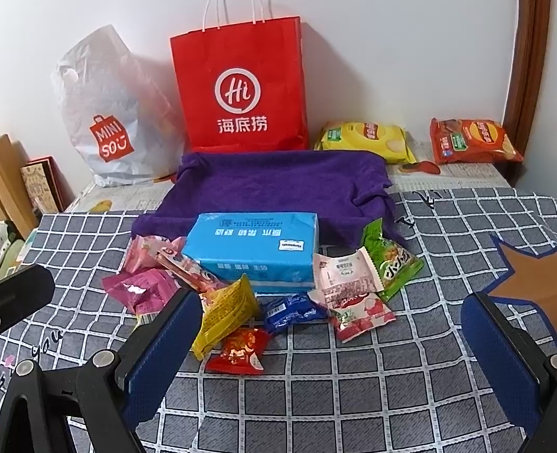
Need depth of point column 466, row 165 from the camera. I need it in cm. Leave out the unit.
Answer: 54.4
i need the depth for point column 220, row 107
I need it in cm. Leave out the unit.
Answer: 55.1
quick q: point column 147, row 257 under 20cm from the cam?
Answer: nope
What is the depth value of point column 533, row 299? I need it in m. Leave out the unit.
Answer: 0.279
